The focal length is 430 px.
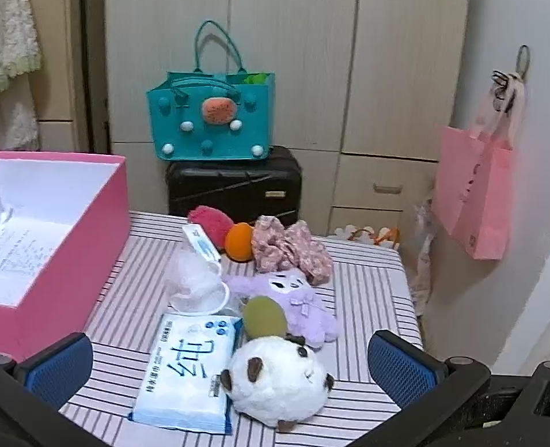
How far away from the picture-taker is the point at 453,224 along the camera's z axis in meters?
1.020

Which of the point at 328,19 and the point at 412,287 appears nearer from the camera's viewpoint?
the point at 328,19

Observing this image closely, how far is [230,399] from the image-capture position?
0.325 m

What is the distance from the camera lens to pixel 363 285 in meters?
0.501

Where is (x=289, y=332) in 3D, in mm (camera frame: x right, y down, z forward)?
(14, 101, 390)

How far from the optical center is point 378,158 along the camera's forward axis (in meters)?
1.277

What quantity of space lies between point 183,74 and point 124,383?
2.967 ft

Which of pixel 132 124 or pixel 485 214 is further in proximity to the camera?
pixel 132 124

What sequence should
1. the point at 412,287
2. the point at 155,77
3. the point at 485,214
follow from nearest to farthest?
the point at 485,214, the point at 155,77, the point at 412,287

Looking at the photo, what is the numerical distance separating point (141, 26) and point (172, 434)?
1.044 metres

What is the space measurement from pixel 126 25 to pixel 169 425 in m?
1.050

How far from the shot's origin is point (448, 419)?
0.073 meters

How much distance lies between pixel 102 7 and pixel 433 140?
1064 millimetres

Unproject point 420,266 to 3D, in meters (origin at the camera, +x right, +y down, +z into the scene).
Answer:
(0.452, 0.130, 1.273)

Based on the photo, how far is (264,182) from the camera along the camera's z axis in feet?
3.466

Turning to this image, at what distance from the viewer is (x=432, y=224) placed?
1.245 meters

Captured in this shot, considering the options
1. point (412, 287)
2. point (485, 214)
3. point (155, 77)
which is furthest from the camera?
point (412, 287)

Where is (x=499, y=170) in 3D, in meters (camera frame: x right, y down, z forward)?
(0.482, -0.115, 0.826)

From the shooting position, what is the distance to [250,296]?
1.373ft

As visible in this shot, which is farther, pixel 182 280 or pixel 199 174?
pixel 199 174

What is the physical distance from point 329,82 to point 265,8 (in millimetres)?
270

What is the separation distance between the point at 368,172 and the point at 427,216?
226 mm

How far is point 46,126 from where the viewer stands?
1257mm
